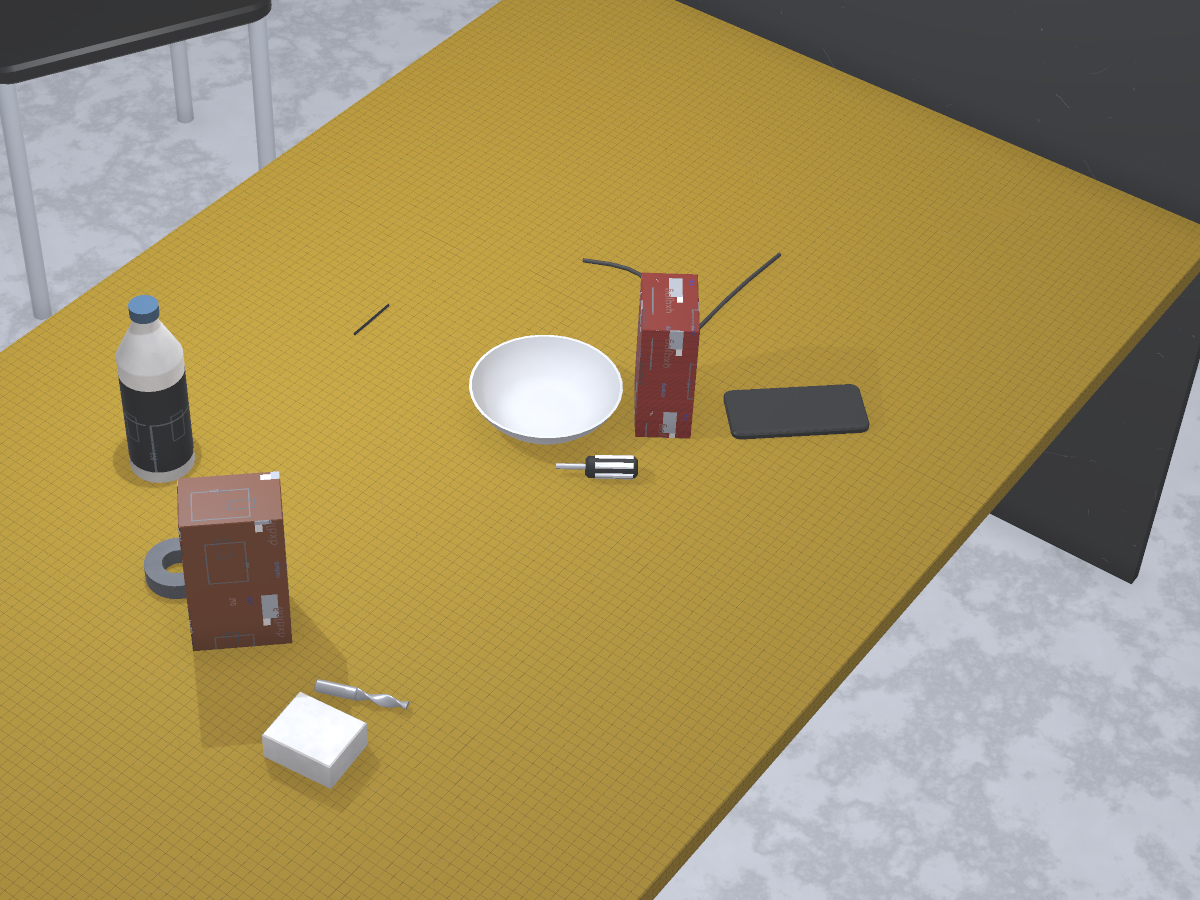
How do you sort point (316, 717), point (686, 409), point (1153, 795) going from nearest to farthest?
point (316, 717) → point (686, 409) → point (1153, 795)

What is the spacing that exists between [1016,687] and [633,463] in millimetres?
877

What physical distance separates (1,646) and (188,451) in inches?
11.74

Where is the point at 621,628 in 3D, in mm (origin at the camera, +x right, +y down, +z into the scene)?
(22, 179, 2366)

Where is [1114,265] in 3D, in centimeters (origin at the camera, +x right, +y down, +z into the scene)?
(61.3, -22.0, 281.6)

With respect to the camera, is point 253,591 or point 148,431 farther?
point 148,431

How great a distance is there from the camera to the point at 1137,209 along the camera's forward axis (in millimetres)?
2897

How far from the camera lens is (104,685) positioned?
2.287m

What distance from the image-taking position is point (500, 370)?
260.5 centimetres

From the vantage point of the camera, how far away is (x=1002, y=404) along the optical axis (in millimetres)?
2630

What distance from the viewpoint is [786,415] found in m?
2.591

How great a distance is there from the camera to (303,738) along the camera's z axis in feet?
7.237

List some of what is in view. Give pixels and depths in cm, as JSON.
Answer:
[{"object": "box", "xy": [234, 560], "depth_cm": 224.3}, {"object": "screwdriver", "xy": [606, 467], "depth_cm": 250.3}]

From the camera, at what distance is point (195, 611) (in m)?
2.283

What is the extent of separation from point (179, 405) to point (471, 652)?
405 mm

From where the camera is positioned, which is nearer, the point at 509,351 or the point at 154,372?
the point at 154,372

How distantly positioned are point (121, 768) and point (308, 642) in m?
0.229

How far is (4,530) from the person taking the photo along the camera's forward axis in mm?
2432
